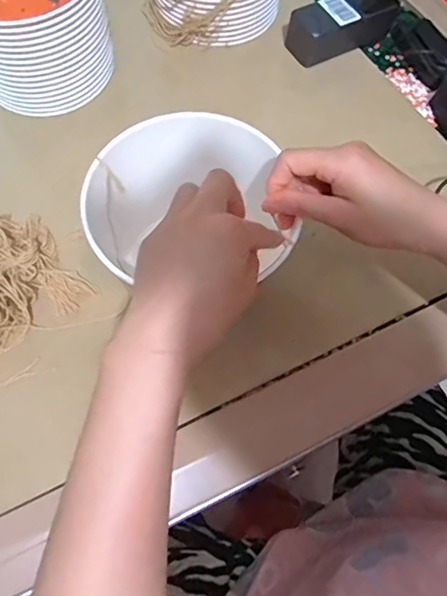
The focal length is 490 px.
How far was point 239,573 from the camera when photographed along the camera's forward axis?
550 mm

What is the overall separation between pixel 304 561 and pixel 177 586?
0.422ft

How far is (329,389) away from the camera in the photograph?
49.7cm

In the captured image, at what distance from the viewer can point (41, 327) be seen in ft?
1.494

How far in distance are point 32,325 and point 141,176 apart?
0.173 meters

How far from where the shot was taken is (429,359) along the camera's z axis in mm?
486

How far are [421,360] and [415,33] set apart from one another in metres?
0.415

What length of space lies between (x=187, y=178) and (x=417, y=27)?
41.0 cm

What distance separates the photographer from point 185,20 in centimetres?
57.2

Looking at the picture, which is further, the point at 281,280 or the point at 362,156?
the point at 281,280

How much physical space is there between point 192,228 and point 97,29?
355 mm

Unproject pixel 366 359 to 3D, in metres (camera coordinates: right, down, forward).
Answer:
(0.135, 0.057, 0.498)

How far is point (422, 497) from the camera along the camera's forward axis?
55.5 centimetres

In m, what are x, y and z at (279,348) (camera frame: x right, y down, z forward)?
(0.053, 0.047, 0.501)

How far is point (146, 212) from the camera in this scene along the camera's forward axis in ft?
1.436

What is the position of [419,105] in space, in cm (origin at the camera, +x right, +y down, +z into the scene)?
(23.5, -23.2, 59.5)

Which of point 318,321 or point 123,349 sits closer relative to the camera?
point 123,349

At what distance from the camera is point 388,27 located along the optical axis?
2.054 feet

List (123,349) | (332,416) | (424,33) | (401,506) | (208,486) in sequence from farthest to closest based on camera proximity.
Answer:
(424,33)
(401,506)
(332,416)
(208,486)
(123,349)

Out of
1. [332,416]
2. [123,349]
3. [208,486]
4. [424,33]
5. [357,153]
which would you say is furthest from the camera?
[424,33]

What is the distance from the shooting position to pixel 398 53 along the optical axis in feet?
2.038

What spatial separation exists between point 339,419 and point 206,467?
0.455 ft

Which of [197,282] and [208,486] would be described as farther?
[208,486]
